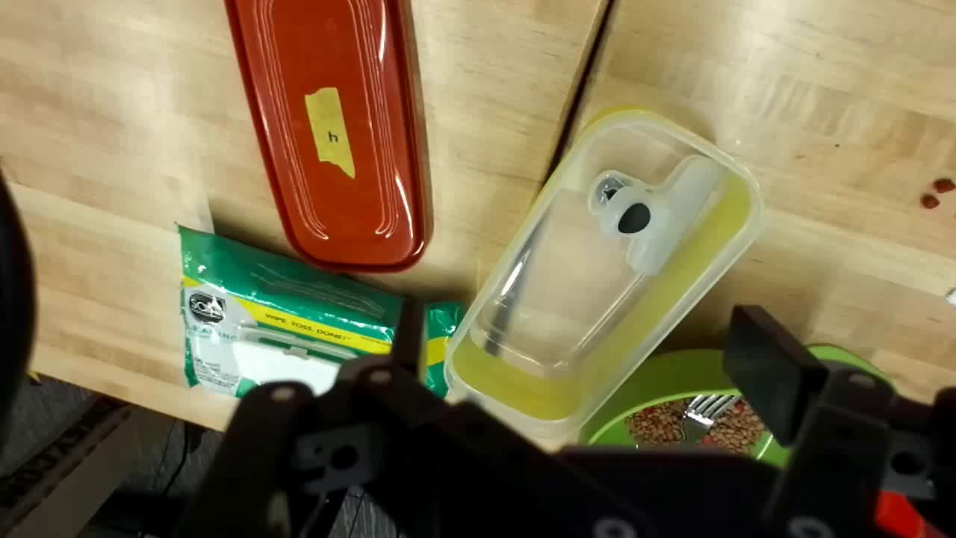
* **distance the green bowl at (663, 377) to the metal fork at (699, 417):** 10.0 cm
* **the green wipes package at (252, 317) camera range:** 43.4 cm
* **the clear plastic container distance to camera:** 33.7 cm
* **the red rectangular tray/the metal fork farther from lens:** the metal fork
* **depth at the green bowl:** 36.8 cm
